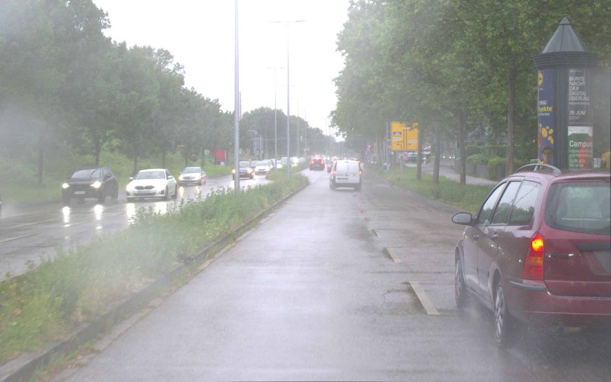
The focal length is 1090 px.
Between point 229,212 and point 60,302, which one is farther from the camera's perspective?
point 229,212

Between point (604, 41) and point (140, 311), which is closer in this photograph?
point (140, 311)

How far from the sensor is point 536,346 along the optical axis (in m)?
7.69

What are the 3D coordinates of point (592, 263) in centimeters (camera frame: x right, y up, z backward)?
(202, -53, -765)

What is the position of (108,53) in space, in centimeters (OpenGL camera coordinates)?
(-1169, 794, -6540)

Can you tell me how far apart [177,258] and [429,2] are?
915 inches

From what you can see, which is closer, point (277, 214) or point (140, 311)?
point (140, 311)

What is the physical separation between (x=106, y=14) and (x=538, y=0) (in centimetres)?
3434

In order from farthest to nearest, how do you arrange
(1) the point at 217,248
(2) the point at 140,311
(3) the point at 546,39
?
1. (3) the point at 546,39
2. (1) the point at 217,248
3. (2) the point at 140,311

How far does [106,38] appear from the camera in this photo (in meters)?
62.2

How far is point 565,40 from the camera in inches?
1140

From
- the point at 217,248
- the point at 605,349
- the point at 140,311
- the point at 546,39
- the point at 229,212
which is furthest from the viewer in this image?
the point at 546,39

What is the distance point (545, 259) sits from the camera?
25.3 feet

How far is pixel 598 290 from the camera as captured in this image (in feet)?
25.1

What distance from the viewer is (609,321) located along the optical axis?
755cm

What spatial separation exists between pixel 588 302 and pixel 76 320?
13.2ft

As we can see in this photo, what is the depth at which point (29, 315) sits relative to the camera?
9430 mm

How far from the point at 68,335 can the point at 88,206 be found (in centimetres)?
4283

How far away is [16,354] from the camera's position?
24.8ft

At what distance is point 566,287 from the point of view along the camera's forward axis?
302 inches

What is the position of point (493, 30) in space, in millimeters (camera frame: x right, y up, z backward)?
(6360, 5200, -36428)

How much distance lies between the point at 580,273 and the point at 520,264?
0.44 m

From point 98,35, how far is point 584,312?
187 feet
